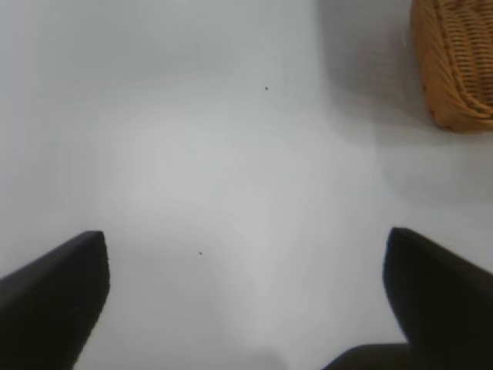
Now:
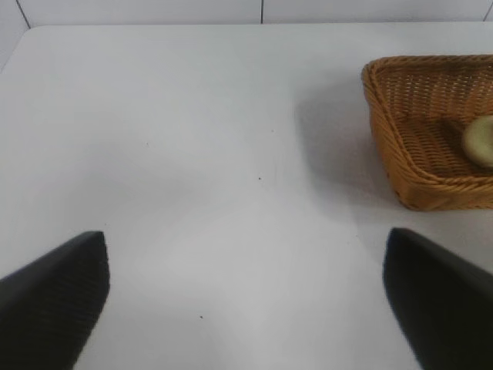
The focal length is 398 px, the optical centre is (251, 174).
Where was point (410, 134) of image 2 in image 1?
[459, 29]
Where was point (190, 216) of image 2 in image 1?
[185, 135]
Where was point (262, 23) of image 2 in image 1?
out of view
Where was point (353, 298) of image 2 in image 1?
[365, 236]
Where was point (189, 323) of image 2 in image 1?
[186, 260]
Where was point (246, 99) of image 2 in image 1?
out of view
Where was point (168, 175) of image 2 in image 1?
[156, 79]
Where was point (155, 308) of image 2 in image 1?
[149, 243]
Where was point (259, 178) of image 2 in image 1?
[267, 85]
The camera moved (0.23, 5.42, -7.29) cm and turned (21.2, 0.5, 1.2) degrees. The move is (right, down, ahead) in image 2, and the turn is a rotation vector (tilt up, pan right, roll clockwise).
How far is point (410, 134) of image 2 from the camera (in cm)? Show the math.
Same point in image 1: (459, 29)
Lens distortion: small
With the camera's turn undone = (459, 29) rotated by (-21.2, -0.5, -1.2) degrees = (441, 179)
Disparity in y = 179 - 134 = 45 px
Pixels from centre = 179 - 174 = 5 px
Depth = (focal length · move down - pixels from centre · move ahead) / disparity = (398 · 5.42 - 5 · (-7.29)) / 45 = (2157.16 - (-36.45)) / 45 = 2193.61 / 45 = 48.7 cm
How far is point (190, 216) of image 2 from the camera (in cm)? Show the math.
Same point in image 1: (185, 135)
Lens distortion: small
With the camera's turn undone = (185, 135) rotated by (-21.2, -0.5, -1.2) degrees = (180, 287)
Disparity in y = 287 - 216 = 71 px
Pixels from centre = 287 - 174 = 113 px
Depth = (focal length · move down - pixels from centre · move ahead) / disparity = (398 · 5.42 - 113 · (-7.29)) / 71 = (2157.16 - (-823.77)) / 71 = 2980.93 / 71 = 42.0 cm
